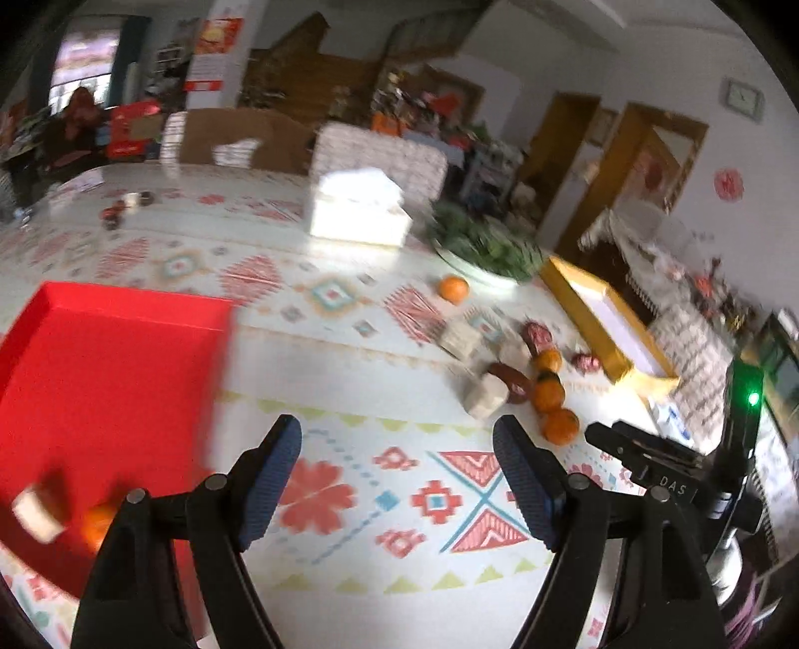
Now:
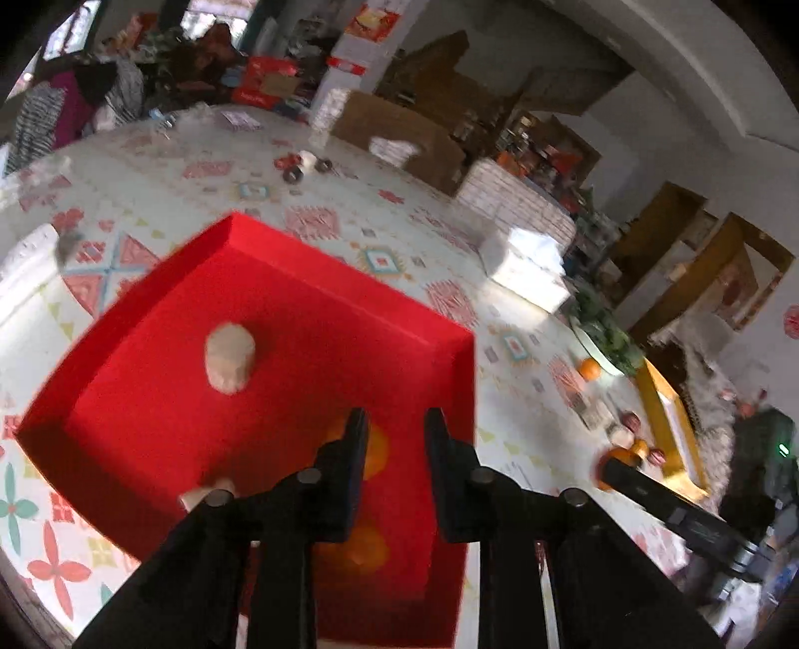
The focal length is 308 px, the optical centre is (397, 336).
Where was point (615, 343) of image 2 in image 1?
[493, 252]
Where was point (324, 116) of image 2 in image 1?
[169, 146]
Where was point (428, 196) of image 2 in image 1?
[259, 183]
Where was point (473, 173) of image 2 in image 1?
[320, 142]
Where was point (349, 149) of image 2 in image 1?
[183, 169]
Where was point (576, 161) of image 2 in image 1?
[459, 100]
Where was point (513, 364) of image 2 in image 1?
[327, 315]
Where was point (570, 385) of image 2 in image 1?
[424, 315]
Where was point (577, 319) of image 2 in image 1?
[437, 241]
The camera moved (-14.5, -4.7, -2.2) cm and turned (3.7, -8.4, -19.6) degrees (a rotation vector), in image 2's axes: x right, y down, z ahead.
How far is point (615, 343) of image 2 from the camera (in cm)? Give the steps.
Same point in image 1: (493, 252)
Lens distortion: too large to triangulate
Estimated depth ≈ 43.9 cm
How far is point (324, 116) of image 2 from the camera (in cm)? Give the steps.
Same point in image 1: (169, 146)
Lens distortion: too large to triangulate
Estimated depth ≈ 72.9 cm
